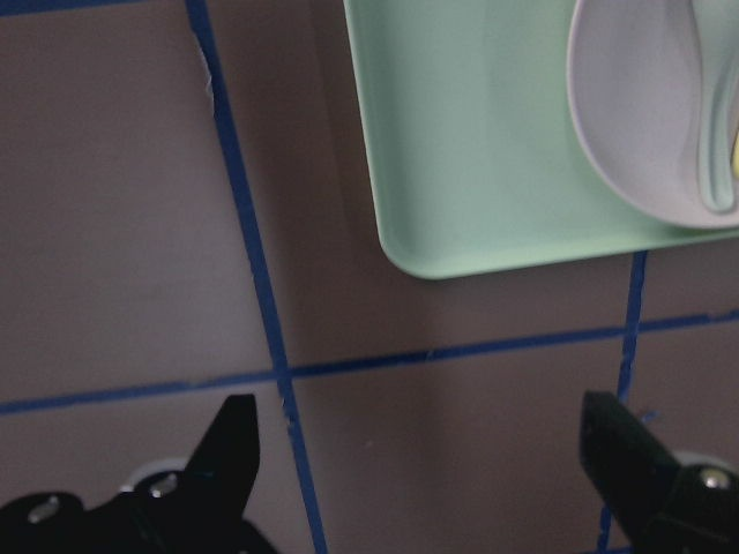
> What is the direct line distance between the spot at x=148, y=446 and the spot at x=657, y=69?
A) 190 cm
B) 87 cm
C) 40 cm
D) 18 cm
C)
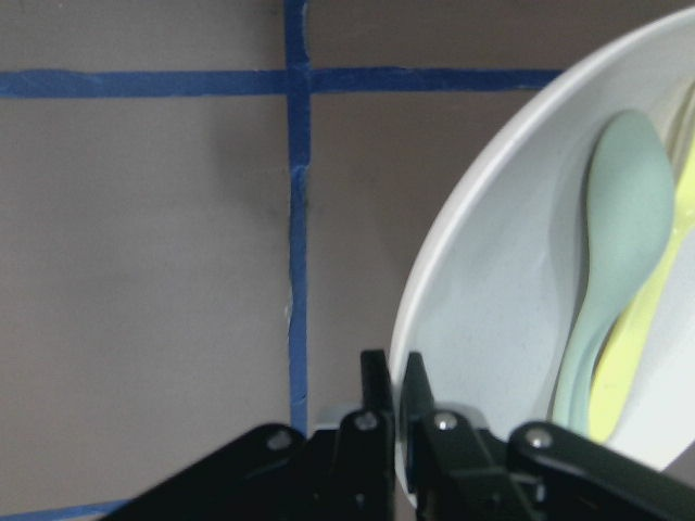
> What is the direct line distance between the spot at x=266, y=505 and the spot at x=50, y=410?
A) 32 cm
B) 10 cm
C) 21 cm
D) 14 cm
C)
